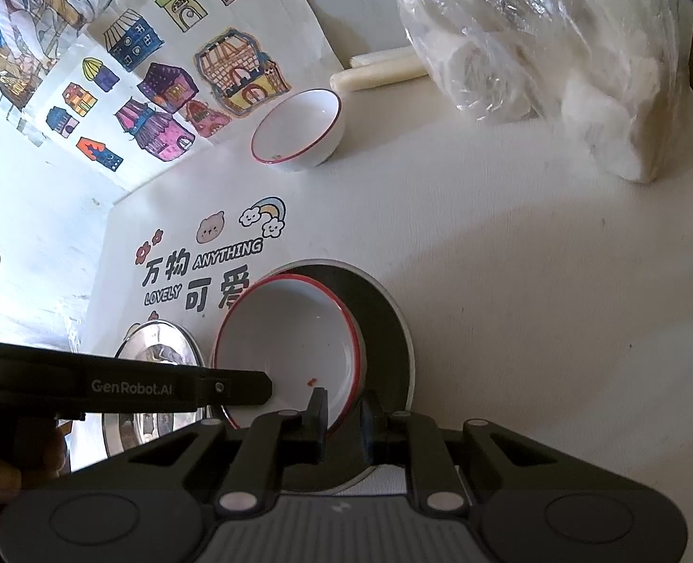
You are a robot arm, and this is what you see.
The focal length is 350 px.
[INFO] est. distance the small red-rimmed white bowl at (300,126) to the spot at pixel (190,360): 23 centimeters
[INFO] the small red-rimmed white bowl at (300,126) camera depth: 31 centimeters
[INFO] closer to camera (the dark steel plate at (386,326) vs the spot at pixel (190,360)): the dark steel plate at (386,326)
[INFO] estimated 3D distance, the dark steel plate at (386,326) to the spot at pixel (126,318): 35 centimeters
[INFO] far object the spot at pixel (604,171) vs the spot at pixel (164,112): the spot at pixel (164,112)
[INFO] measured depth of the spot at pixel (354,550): 4 centimeters
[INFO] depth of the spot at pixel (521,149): 22 centimeters
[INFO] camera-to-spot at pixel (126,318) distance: 36 centimeters
